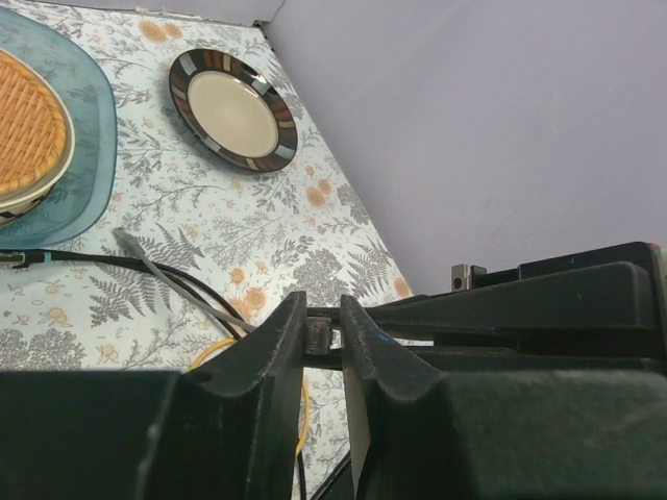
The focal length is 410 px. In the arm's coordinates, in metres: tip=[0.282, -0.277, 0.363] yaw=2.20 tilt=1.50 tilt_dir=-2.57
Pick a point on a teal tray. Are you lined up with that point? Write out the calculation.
Teal tray: pixel (89, 202)
Where the gripper would land if it went straight down: (76, 435)
Gap right in the picture ≈ -0.069 m (measured parallel to the ground, though from here the point appears right of the landing spot)
Gap up in the picture ≈ 0.181 m
Picture right, in the arm's axes = (cos(yaw), sin(yaw)) = (cos(2.20), sin(2.20)) = (-0.589, 0.808)
Picture up, in the arm's axes = (-sin(yaw), cos(yaw)) = (-0.808, -0.589)
Move = gap right × picture right + gap up × picture up = -0.069 × (-0.589, 0.808) + 0.181 × (-0.808, -0.589) = (-0.106, -0.162) m
Target = tip + move = (0.282, -0.277) + (-0.106, -0.162) = (0.176, -0.439) m
Length of the move = √((-0.106)² + (-0.162)²) = 0.194 m
Lined up (within 0.02 m)? 0.194 ≥ 0.02, so no
